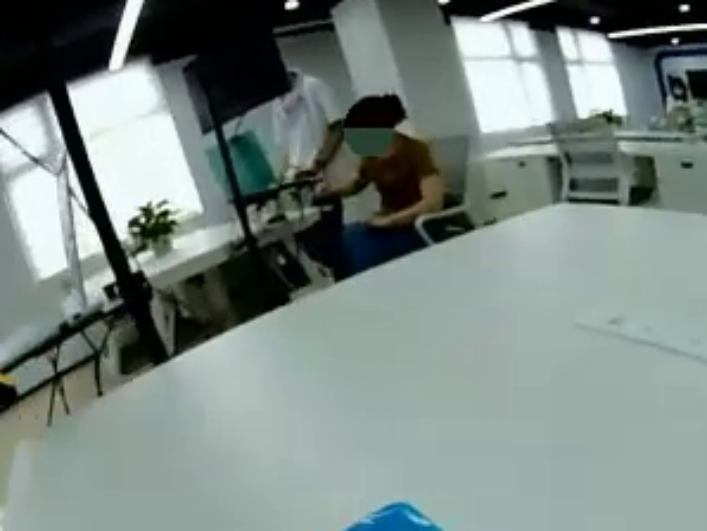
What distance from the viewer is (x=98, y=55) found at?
366.5 cm

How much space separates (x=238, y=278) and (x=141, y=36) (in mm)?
2600

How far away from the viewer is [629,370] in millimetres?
349

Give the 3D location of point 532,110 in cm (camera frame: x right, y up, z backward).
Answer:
(179.8, 172.7, -488.0)

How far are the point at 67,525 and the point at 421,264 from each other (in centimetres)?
62.4

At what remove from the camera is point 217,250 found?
210.6 cm

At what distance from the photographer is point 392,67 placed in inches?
151.02

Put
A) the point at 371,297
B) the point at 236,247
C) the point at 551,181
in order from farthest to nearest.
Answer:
the point at 551,181 → the point at 236,247 → the point at 371,297

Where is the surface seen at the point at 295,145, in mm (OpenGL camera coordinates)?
(-293, 629, -2535)

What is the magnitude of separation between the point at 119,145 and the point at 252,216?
7.384 ft

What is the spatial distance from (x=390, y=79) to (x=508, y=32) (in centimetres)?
183.4

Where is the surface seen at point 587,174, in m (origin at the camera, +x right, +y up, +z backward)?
(1.245, 0.571, -2.531)

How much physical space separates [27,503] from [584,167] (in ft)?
9.118

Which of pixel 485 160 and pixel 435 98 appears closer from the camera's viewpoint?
pixel 485 160

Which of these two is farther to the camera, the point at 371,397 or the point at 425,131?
the point at 425,131

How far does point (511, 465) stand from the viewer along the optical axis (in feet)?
0.920

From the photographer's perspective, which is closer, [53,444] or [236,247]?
[53,444]

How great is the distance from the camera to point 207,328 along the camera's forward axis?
2.757 meters

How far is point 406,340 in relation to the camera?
0.513 meters

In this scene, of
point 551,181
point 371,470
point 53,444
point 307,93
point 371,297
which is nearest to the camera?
point 371,470

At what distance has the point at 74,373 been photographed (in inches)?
141.47

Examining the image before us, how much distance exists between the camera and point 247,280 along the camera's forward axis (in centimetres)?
269.5

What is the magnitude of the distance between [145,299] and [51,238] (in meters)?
3.522
